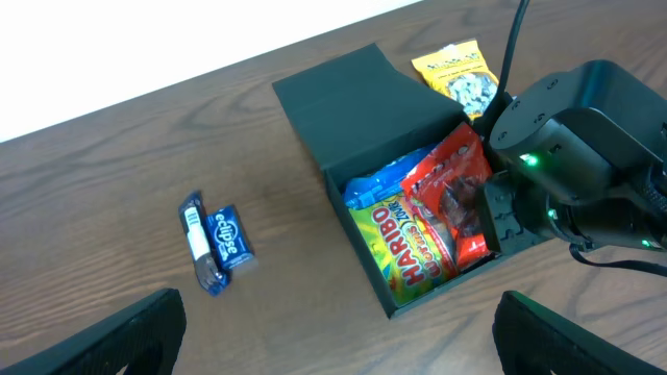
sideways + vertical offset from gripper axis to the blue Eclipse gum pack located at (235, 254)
12.7cm left, 19.1cm down
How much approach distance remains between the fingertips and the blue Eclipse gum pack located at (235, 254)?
~27.5cm
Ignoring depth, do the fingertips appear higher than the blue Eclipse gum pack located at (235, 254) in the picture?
no
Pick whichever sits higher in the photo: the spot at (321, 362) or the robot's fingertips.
the robot's fingertips
